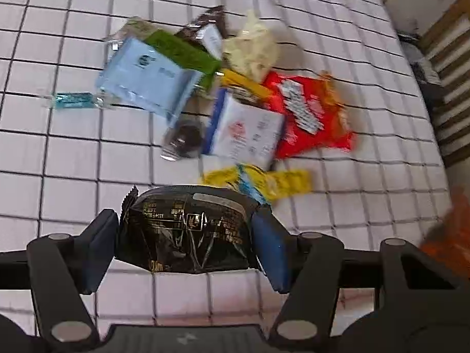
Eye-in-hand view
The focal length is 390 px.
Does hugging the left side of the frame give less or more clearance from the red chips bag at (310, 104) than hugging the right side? more
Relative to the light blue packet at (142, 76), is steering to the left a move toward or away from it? toward
